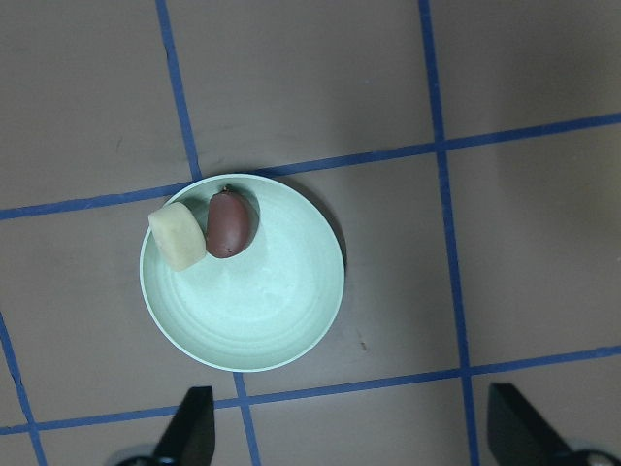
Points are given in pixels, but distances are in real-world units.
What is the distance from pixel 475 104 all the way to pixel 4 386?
58.4 centimetres

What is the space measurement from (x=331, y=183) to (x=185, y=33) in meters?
0.199

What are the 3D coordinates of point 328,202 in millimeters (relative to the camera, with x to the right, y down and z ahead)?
(15, -33, 453)

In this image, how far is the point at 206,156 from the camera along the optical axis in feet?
1.471

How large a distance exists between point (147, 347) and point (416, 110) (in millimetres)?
372

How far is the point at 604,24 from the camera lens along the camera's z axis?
41.8 cm

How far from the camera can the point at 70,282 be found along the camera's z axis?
1.558 ft

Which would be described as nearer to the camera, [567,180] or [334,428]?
[567,180]

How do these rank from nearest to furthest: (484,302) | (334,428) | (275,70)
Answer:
(275,70)
(484,302)
(334,428)

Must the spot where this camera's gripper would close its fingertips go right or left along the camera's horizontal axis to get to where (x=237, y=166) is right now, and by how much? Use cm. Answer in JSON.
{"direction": "left", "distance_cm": 8.8}

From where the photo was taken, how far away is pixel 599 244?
0.455 meters

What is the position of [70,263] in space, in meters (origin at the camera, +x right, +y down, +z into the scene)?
(-0.254, 0.030, 0.471)

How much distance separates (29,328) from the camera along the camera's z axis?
0.485 metres

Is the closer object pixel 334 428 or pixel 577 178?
pixel 577 178

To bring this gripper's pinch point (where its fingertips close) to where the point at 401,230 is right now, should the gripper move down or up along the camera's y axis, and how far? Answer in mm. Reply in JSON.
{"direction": "up", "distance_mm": 62}

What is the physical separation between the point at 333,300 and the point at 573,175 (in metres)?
0.268

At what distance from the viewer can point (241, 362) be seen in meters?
0.465

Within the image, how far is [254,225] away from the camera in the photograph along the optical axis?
0.455 meters

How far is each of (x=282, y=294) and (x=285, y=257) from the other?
0.039 m

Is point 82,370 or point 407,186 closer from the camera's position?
point 407,186

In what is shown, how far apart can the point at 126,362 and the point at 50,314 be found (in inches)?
3.75

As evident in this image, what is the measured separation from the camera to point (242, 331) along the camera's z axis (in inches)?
18.72

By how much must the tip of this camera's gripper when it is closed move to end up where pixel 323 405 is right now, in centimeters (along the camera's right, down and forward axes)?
(-0.1, 13.0, 33.4)

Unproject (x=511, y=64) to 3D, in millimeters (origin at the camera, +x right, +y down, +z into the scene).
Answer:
(188, -161, 426)

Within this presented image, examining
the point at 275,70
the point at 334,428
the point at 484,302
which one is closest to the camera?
the point at 275,70

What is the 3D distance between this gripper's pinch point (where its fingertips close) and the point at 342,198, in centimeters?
30.7

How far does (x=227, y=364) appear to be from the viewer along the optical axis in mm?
462
